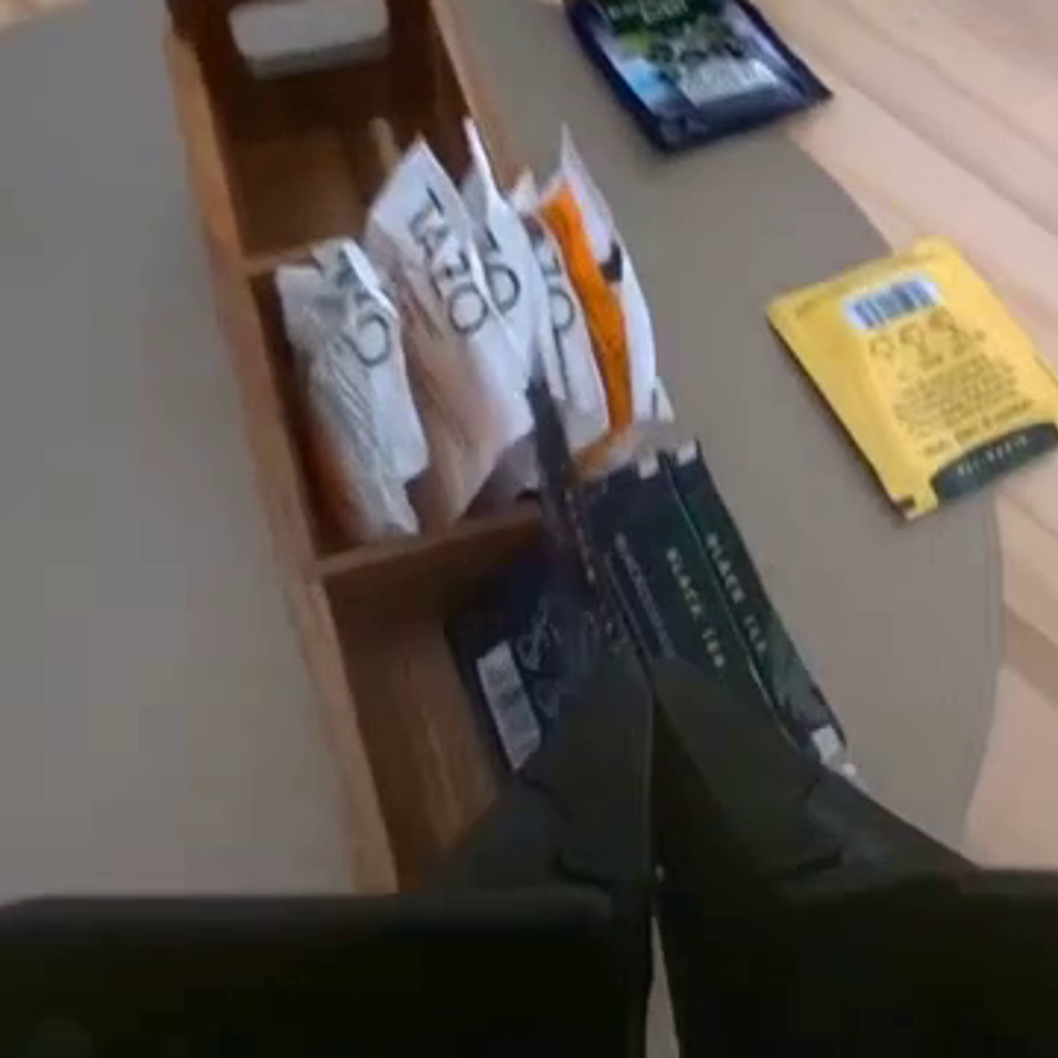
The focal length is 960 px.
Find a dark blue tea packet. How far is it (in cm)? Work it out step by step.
Location: (700, 69)
Opposite edges: (606, 76), (815, 76)
Apparent span = 815 - 606 = 209 px
Real span: about 7.0 cm
Distance from the camera = focal length * real span / apparent span = 960 * 7.0 / 209 = 32.2 cm
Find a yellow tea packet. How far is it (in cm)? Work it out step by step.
Location: (918, 354)
Opposite edges: (859, 268), (1000, 475)
Apparent span = sqrt((1000 - 859)^2 + (475 - 268)^2) = 250 px
Real span: about 7.4 cm
Distance from the camera = focal length * real span / apparent span = 960 * 7.4 / 250 = 28.4 cm
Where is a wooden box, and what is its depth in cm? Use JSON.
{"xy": [289, 136], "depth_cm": 28.5}
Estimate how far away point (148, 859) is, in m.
0.218
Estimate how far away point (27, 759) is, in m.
0.225
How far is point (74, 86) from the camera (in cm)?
30.3
